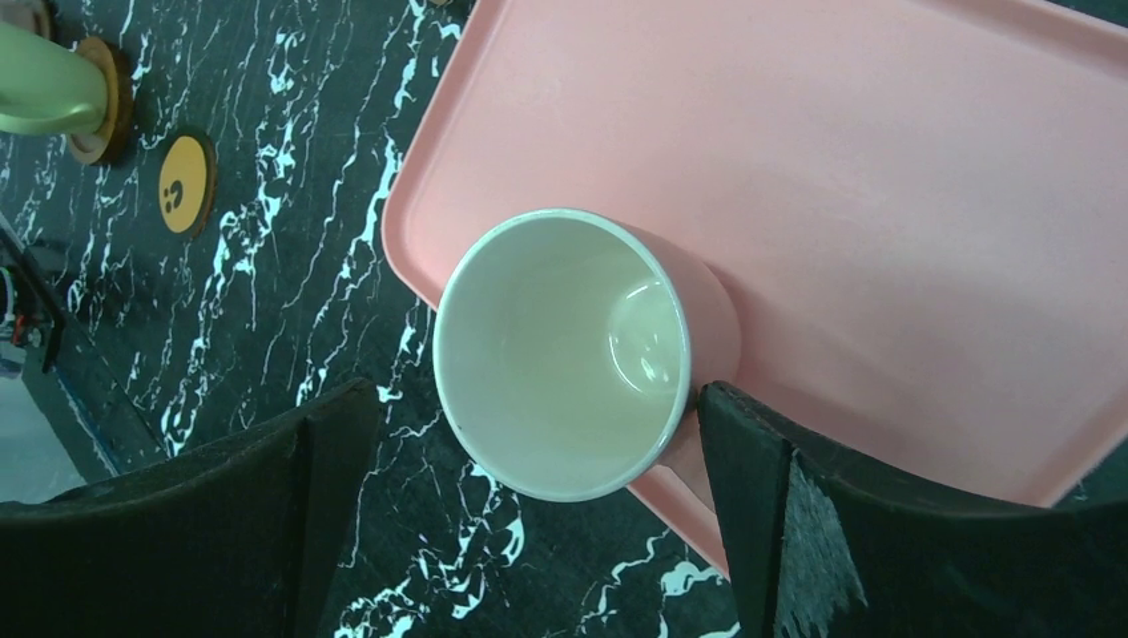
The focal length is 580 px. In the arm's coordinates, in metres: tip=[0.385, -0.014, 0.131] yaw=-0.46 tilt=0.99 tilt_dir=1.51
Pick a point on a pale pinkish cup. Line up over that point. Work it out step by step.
Pale pinkish cup: at (585, 326)
Spot straight below the gripper: (652, 372)
Gap right in the picture ≈ -0.021 m
Gap up in the picture ≈ 0.018 m
Picture right, in the arm's axes = (cos(yaw), sin(yaw)) = (cos(-0.46), sin(-0.46)) = (0.896, -0.444)
Picture up, in the arm's axes = (-sin(yaw), cos(yaw)) = (0.444, 0.896)
Move = gap right · picture right + gap up · picture up = -0.021 · (0.896, -0.444) + 0.018 · (0.444, 0.896) = (-0.011, 0.025) m
Goal = tip + move = (0.385, -0.014) + (-0.011, 0.025) = (0.374, 0.011) m
Length of the move = √((-0.011)² + 0.025²) = 0.027 m
Already lined up (within 0.02 m)? 0.027 ≥ 0.02, so no
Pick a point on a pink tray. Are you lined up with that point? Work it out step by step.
Pink tray: at (867, 145)
Spot straight below the gripper: (652, 372)
Gap right in the picture ≈ 0.073 m
Gap up in the picture ≈ 0.083 m
Picture right, in the arm's axes = (cos(yaw), sin(yaw)) = (cos(-0.46), sin(-0.46)) = (0.896, -0.444)
Picture up, in the arm's axes = (-sin(yaw), cos(yaw)) = (0.444, 0.896)
Move = gap right · picture right + gap up · picture up = 0.073 · (0.896, -0.444) + 0.083 · (0.444, 0.896) = (0.102, 0.042) m
Goal = tip + move = (0.385, -0.014) + (0.102, 0.042) = (0.487, 0.028) m
Length of the move = √(0.102² + 0.042²) = 0.110 m
Lined up (within 0.02 m)? 0.110 ≥ 0.02, so no
